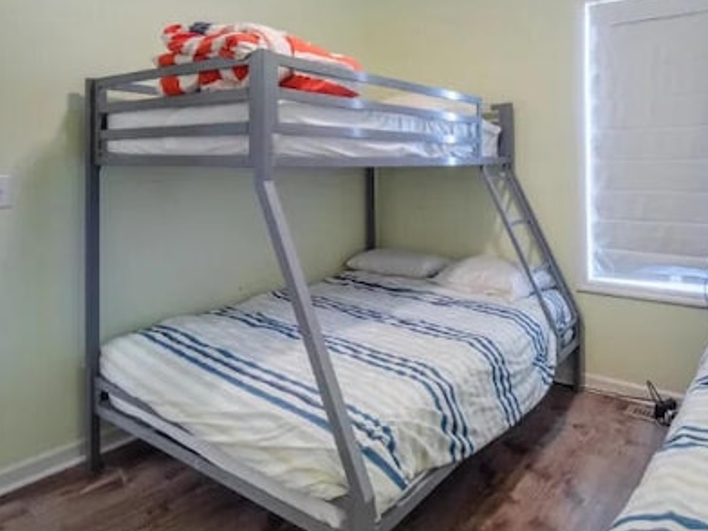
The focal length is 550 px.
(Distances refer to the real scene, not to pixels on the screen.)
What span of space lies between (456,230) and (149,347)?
6.53 ft

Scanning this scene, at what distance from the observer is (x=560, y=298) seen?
296cm

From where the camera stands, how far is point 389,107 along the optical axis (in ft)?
6.32

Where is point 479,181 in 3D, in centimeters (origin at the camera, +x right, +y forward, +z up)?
(73, 328, 51)

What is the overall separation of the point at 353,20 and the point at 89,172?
2.10 meters

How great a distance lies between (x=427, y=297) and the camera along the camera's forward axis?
9.35ft

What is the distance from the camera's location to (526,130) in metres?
3.08

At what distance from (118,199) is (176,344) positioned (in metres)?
0.68

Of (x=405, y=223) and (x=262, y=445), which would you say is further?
(x=405, y=223)

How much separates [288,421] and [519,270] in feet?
5.74

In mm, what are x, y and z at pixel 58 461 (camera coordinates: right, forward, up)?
(-1173, 2217, -767)

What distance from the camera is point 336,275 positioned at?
3452 millimetres

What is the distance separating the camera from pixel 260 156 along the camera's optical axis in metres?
1.47

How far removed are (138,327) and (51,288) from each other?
417 millimetres

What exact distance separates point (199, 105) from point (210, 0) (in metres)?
1.22

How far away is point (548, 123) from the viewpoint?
3.01 metres

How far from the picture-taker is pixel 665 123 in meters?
2.72

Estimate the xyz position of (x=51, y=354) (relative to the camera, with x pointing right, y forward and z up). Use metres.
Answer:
(-1.19, 2.16, -0.35)

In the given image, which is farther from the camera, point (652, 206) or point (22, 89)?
point (652, 206)

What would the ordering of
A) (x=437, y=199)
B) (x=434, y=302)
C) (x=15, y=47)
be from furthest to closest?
(x=437, y=199) → (x=434, y=302) → (x=15, y=47)

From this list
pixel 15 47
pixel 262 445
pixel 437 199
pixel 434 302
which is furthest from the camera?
pixel 437 199

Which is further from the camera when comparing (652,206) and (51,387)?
(652,206)

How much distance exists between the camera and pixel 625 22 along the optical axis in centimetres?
274
